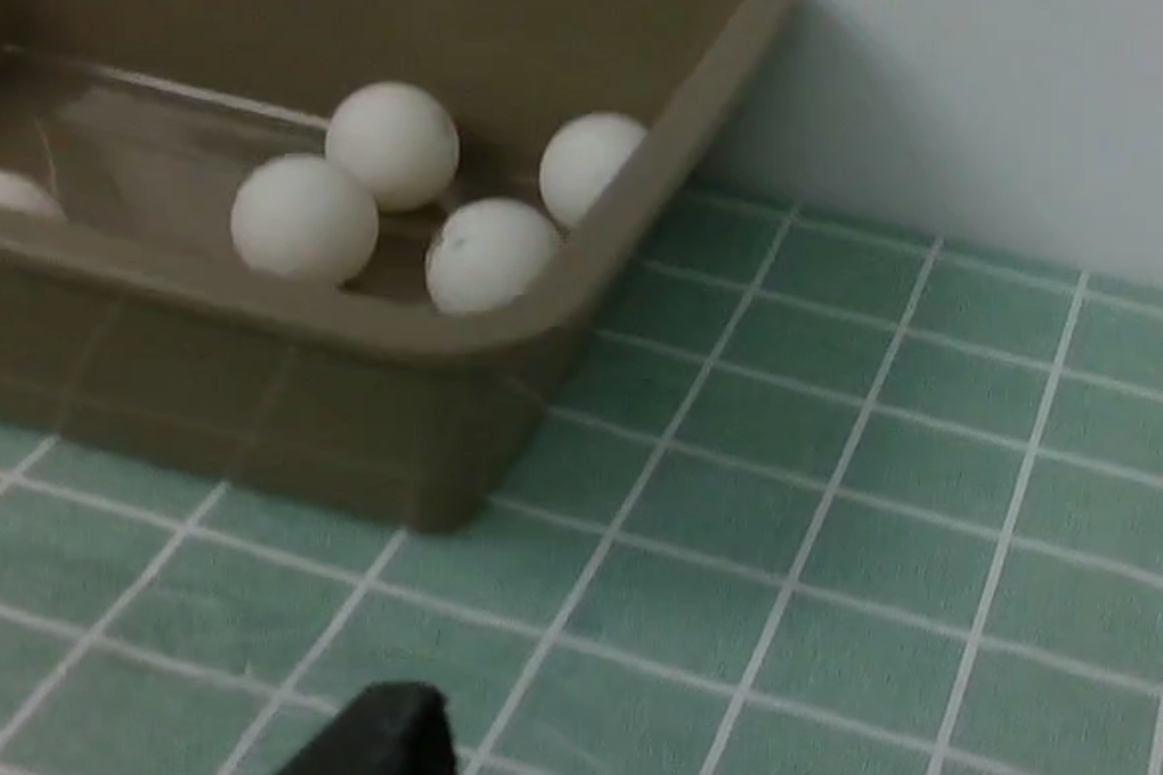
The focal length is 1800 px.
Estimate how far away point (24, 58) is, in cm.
61.5
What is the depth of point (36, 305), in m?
0.42
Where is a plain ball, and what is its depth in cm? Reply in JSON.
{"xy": [389, 144], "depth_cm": 54.4}
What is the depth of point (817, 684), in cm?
43.0
